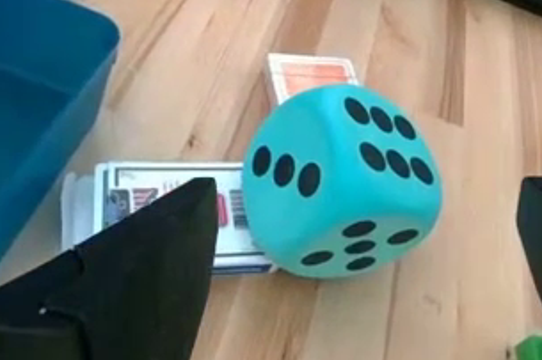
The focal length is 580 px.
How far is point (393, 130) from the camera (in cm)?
31.1
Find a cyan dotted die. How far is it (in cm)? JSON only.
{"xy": [340, 169], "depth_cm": 27.1}
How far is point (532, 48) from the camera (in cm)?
57.6
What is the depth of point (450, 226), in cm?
39.2
